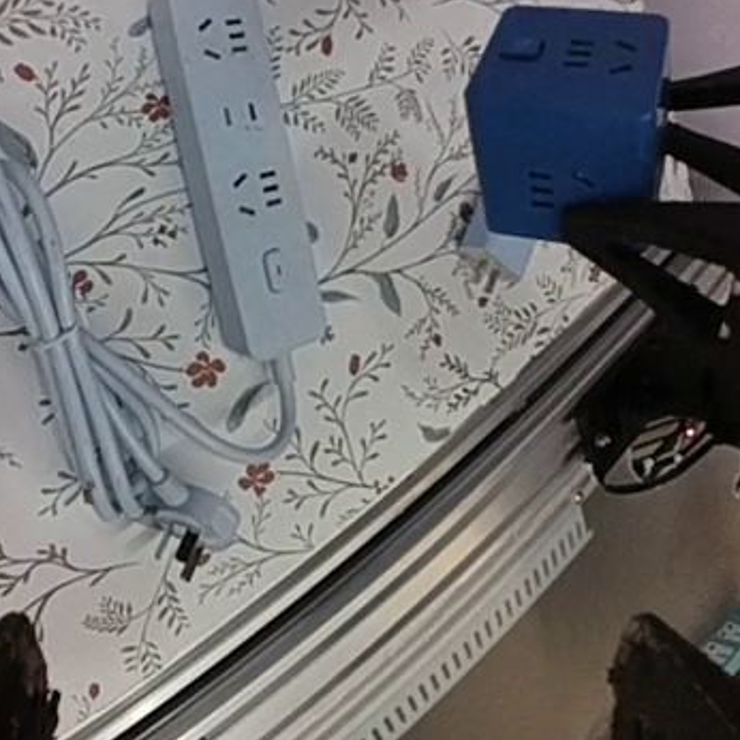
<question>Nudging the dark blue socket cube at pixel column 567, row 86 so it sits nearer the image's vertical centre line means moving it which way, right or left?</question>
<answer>left</answer>
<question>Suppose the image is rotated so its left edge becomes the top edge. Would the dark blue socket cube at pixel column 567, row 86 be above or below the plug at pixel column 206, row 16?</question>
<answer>below</answer>
